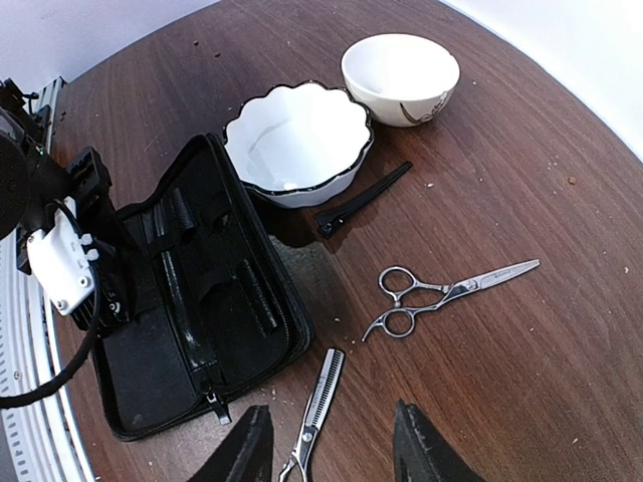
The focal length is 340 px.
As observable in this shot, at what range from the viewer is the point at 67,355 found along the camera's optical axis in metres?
0.264

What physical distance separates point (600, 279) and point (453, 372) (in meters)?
0.174

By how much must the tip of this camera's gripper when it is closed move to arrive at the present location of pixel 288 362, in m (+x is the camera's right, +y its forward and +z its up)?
(-0.026, 0.118, -0.025)

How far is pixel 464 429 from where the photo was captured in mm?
214

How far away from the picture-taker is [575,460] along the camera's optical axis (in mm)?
185

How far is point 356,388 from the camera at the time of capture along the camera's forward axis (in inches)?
9.35

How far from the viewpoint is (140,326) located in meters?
0.263

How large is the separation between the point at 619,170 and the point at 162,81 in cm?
63.4

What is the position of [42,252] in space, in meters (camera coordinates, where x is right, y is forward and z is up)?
(-0.191, 0.174, -0.009)

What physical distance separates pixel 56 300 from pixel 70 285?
0.65 inches

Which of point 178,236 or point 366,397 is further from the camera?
point 178,236

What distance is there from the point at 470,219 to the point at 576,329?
14.0 centimetres

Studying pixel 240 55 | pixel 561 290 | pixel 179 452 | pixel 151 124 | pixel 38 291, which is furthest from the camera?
pixel 240 55

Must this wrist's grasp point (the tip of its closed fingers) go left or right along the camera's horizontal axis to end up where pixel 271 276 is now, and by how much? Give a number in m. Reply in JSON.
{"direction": "left", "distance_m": 0.038}

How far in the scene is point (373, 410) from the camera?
0.229m

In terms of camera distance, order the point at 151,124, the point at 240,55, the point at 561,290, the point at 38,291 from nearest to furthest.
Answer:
1. the point at 561,290
2. the point at 38,291
3. the point at 151,124
4. the point at 240,55

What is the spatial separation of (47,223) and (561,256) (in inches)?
16.44

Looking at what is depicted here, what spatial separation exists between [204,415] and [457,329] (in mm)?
212

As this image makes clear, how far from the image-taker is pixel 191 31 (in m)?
0.502

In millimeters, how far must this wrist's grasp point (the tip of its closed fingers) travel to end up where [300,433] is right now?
156

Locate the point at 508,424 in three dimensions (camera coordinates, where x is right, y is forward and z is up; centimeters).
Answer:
(14.0, 21.0, -14.2)

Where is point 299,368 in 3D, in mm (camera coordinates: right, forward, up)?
(-20, 248, -99)

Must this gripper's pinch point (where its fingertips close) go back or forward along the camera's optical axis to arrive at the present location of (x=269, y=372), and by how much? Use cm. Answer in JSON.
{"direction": "forward", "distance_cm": 12.5}

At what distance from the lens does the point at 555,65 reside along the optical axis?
0.377 metres

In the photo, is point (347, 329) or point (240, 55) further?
point (240, 55)

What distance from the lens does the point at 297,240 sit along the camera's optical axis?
0.970 ft
